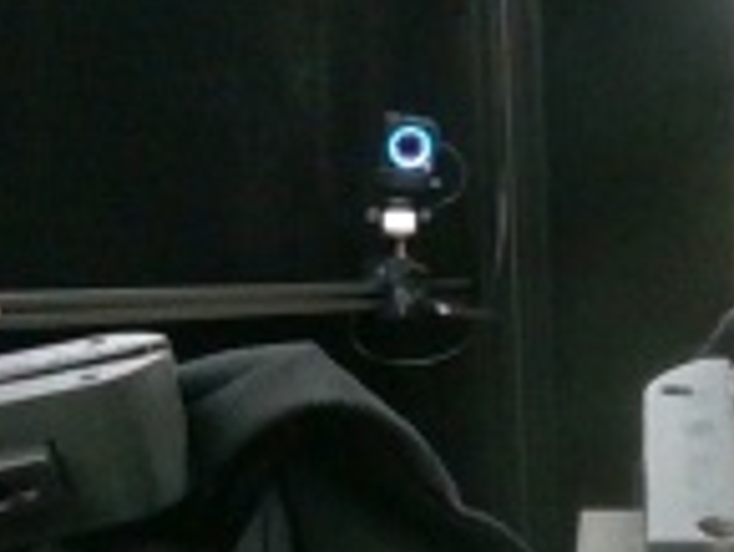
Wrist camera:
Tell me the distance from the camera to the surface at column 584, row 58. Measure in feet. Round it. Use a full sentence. Seen from the camera, the surface at column 584, row 58 lies at a depth of 5 feet.
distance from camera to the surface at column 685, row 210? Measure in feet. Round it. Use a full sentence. Along the camera's viewing axis, the surface at column 685, row 210 is 4 feet out.
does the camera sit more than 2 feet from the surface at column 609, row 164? yes
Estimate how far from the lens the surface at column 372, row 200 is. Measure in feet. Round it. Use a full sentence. The surface at column 372, row 200 lies at roughly 5 feet from the camera.
